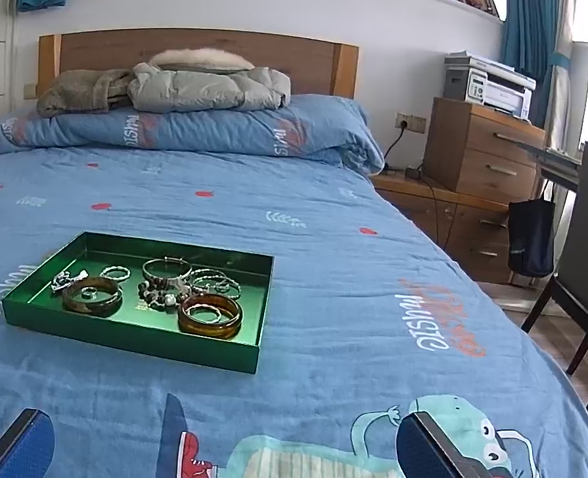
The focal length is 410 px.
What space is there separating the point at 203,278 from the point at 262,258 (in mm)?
89

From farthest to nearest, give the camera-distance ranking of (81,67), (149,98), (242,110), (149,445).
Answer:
(81,67), (242,110), (149,98), (149,445)

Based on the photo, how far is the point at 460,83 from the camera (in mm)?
1796

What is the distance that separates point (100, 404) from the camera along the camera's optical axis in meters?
0.310

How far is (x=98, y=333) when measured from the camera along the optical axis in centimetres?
37.8

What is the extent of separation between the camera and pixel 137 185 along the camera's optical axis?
97.5cm

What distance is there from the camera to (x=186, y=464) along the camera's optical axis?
0.276 m

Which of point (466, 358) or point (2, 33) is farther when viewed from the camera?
point (2, 33)

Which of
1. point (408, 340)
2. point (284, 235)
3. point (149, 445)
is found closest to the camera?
point (149, 445)

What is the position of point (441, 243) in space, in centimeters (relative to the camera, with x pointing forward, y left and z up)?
(186.8, -71.5, -0.6)

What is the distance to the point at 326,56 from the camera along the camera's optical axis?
183.6 cm

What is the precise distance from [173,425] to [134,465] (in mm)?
53

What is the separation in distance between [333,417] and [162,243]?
1.186 ft

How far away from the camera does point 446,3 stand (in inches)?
72.20

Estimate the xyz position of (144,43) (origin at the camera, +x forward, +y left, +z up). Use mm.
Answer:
(1698, 671, 965)

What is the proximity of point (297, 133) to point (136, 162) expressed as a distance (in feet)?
1.989

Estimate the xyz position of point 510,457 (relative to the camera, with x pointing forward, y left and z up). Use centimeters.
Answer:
(32.0, -22.8, -20.4)

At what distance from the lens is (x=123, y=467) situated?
259mm

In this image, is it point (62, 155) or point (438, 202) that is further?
point (438, 202)

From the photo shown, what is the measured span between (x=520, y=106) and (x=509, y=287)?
37.81 inches

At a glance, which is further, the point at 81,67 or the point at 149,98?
the point at 81,67

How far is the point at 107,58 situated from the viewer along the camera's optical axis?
1692 millimetres

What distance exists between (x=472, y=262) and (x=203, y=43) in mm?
1677
